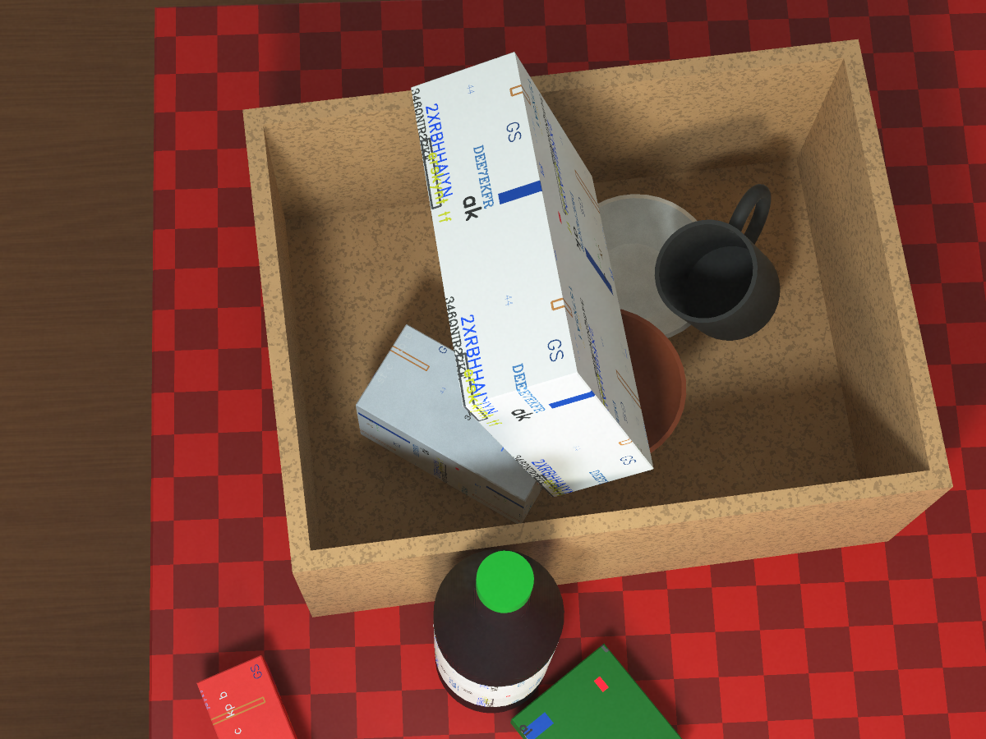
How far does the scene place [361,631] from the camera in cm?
124.6

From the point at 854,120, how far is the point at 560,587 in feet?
1.211

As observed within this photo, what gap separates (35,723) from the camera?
6.509ft

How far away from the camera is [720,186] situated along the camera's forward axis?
1.342 metres

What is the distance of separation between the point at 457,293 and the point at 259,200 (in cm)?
18.6

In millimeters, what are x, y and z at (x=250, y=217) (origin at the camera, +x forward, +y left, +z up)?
(1329, 175, 110)

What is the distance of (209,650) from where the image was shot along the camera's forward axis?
1240 millimetres

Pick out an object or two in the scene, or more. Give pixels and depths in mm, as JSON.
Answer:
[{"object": "bottle", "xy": [495, 629], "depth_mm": 1013}]

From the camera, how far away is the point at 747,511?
1103 mm

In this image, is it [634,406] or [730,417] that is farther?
[730,417]

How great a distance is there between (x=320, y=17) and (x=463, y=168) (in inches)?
14.39

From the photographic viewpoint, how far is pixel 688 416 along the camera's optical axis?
1.292 meters

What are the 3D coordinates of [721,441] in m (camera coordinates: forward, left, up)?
(1.287, -0.160, -0.050)

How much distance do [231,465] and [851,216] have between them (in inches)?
17.93

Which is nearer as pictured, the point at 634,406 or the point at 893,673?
the point at 634,406

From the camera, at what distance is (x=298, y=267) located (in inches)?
51.81

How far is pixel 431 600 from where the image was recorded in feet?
4.101

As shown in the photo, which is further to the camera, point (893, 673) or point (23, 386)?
point (23, 386)
